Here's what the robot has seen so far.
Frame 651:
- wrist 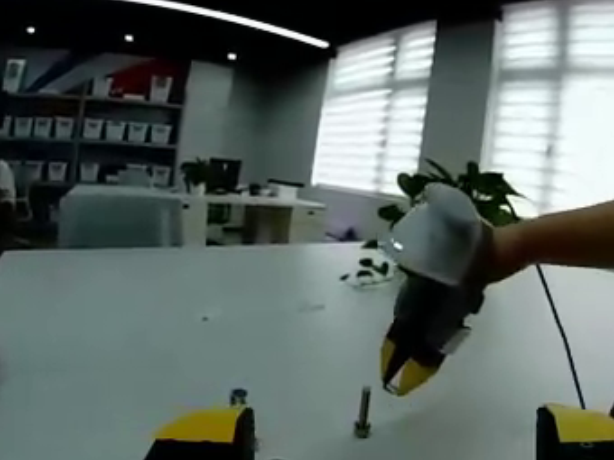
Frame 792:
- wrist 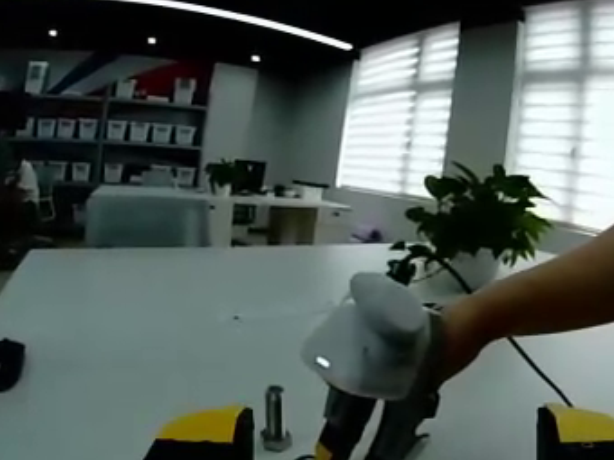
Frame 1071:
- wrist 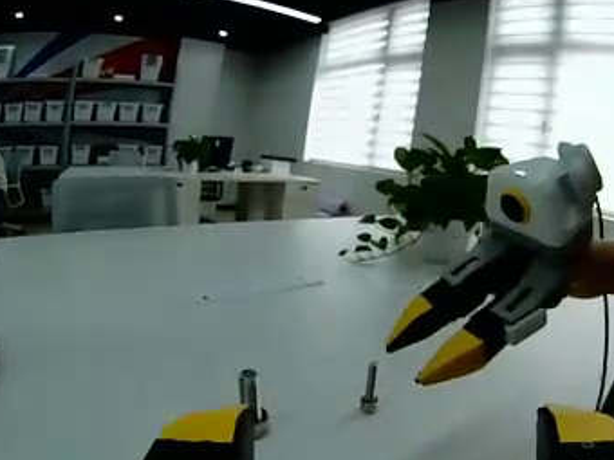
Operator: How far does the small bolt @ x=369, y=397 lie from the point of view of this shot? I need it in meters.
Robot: around 0.38 meters
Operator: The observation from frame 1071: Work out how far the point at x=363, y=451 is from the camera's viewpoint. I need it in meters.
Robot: around 0.31 meters
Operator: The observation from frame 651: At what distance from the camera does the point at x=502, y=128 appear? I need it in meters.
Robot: around 2.54 meters
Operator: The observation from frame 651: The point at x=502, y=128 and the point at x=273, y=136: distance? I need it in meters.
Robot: around 3.47 meters
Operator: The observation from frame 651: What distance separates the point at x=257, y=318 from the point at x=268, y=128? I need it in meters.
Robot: around 5.08 meters
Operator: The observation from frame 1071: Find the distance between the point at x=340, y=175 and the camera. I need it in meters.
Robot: around 3.96 meters
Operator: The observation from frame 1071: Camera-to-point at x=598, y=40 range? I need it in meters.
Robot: around 1.79 meters
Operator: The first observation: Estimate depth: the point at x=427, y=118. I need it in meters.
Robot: around 3.12 meters
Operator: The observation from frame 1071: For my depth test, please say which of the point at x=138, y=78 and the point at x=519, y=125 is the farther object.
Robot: the point at x=138, y=78
